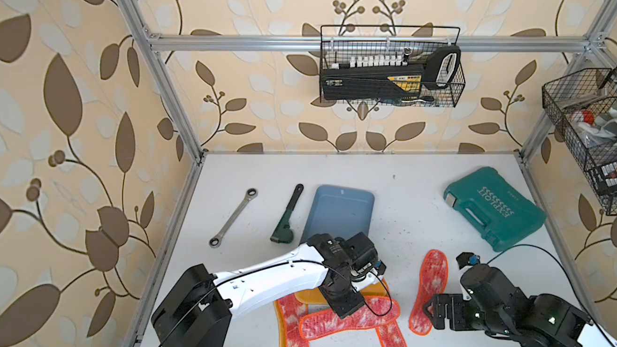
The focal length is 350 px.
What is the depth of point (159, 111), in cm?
107.6
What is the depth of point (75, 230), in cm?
72.3
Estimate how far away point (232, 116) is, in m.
1.138
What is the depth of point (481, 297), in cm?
56.6
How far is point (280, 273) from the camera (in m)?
0.518
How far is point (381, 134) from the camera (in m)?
1.205
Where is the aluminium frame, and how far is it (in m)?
(190, 145), 1.206 m
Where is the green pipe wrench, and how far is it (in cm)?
(283, 233), 101.1 cm
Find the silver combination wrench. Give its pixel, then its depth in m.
(215, 242), 1.002 m
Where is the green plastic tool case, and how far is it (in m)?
(506, 218), 0.999 m
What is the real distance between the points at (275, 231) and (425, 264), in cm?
44.0
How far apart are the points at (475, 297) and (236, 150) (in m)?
0.976
